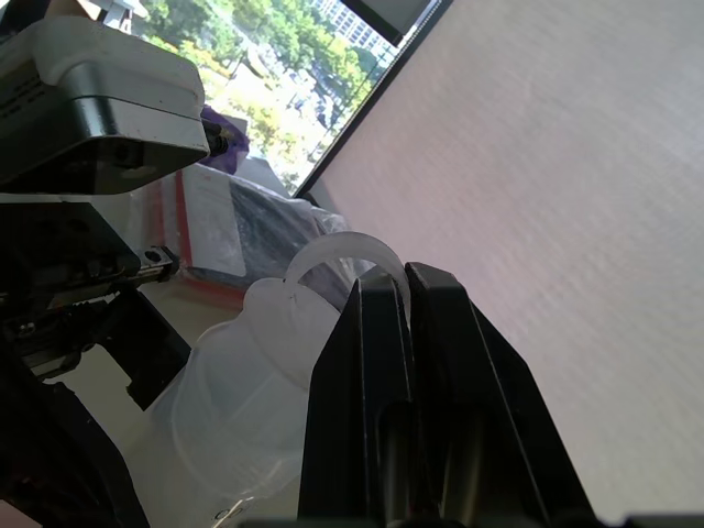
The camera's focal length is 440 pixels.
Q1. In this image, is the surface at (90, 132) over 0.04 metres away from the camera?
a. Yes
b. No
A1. a

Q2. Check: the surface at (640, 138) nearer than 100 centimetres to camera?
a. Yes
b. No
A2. a

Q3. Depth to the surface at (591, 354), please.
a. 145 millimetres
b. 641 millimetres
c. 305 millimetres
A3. b

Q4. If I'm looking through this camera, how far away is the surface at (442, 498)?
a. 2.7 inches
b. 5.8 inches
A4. a

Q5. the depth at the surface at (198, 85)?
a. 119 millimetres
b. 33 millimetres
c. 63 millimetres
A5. a

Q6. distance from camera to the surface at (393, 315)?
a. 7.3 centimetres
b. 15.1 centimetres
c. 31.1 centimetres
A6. a

